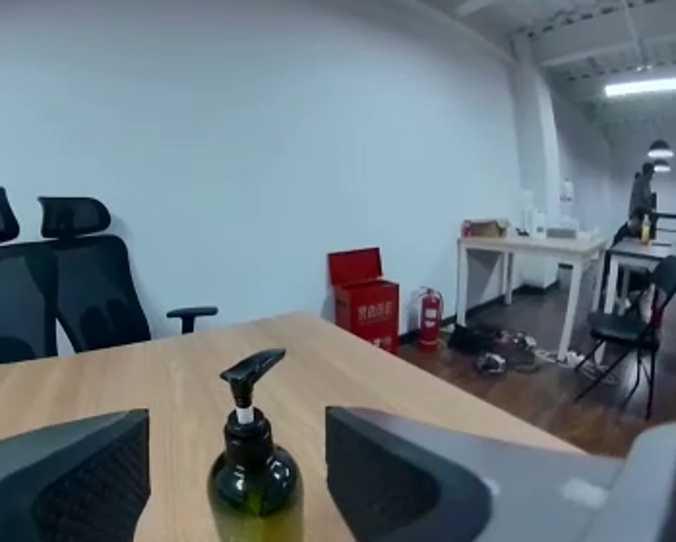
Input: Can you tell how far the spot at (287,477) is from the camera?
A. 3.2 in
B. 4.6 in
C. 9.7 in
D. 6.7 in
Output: B
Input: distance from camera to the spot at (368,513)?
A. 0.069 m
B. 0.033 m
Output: A
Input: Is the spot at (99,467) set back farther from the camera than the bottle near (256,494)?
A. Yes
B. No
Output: B
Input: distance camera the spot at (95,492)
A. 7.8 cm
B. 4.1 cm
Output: B
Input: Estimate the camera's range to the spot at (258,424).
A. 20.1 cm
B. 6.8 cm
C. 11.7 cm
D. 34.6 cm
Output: C
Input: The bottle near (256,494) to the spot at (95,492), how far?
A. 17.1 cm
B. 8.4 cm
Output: B
